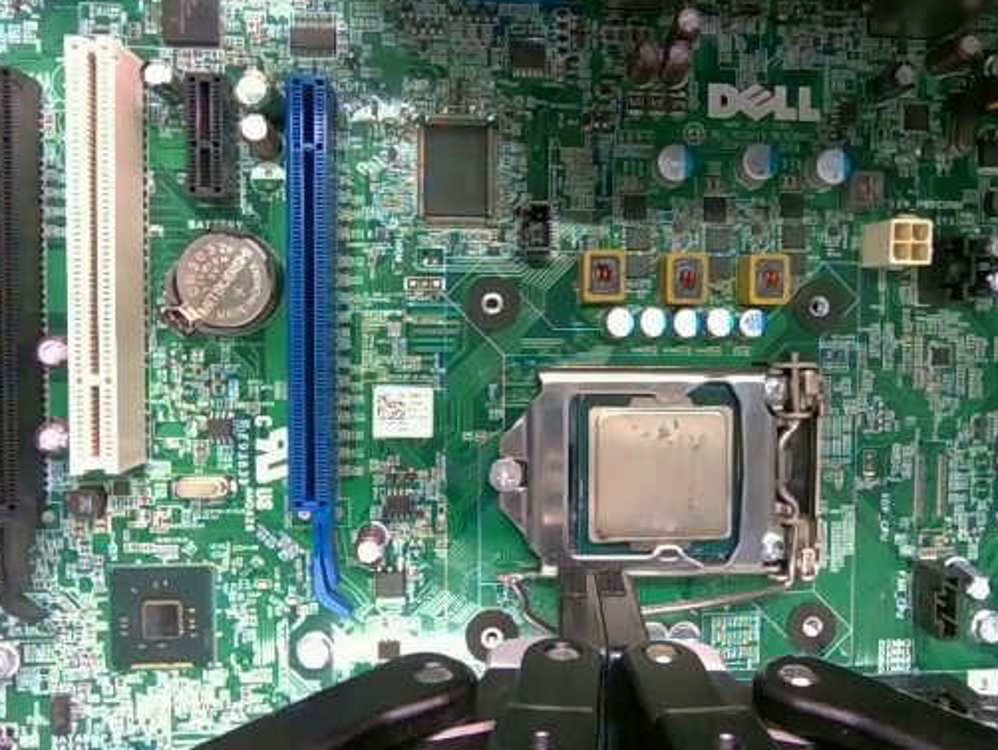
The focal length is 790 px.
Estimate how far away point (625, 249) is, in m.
0.179
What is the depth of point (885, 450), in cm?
18.6
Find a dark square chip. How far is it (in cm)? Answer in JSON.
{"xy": [456, 166], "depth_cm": 17.4}
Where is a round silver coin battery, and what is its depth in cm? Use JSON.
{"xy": [217, 281], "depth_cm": 16.5}
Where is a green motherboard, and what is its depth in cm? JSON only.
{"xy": [521, 277], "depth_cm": 17.7}
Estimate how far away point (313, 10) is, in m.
0.171
